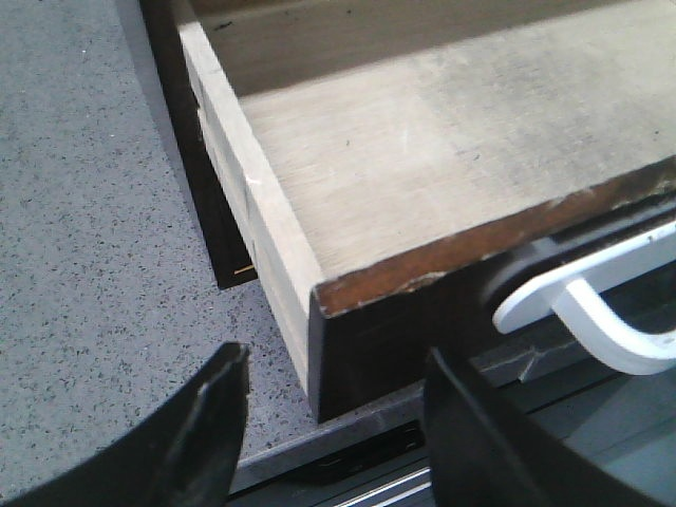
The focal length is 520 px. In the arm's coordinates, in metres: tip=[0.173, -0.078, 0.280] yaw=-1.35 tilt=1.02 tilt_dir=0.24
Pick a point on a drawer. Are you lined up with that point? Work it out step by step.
Drawer: pixel (395, 143)
Spot straight below the gripper: below the image
Error right in the image ≈ 0.028 m
Error up in the image ≈ 0.146 m
Image right, in the arm's axes = (cos(yaw), sin(yaw)) = (cos(-1.35), sin(-1.35)) = (0.219, -0.976)
Image up, in the arm's axes = (-sin(yaw), cos(yaw)) = (0.976, 0.219)
Move = error right × image right + error up × image up = 0.028 × (0.219, -0.976) + 0.146 × (0.976, 0.219) = (0.149, 0.005) m
New position = tip + move = (0.173, -0.078) + (0.149, 0.005) = (0.322, -0.073) m
Length of the move = √(0.149² + 0.005²) = 0.149 m
Lined up (within 0.02 m)? 0.149 ≥ 0.02, so no
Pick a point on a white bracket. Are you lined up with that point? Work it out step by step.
White bracket: pixel (566, 290)
Spot straight below the gripper: below the image
Error right in the image ≈ 0.068 m
Error up in the image ≈ 0.037 m
Image right, in the arm's axes = (cos(yaw), sin(yaw)) = (cos(-1.35), sin(-1.35)) = (0.219, -0.976)
Image up, in the arm's axes = (-sin(yaw), cos(yaw)) = (0.976, 0.219)
Move = error right × image right + error up × image up = 0.068 × (0.219, -0.976) + 0.037 × (0.976, 0.219) = (0.051, -0.058) m
New position = tip + move = (0.173, -0.078) + (0.051, -0.058) = (0.224, -0.136) m
Length of the move = √(0.051² + (-0.058)²) = 0.077 m
Lined up (within 0.02 m)? 0.077 ≥ 0.02, so no
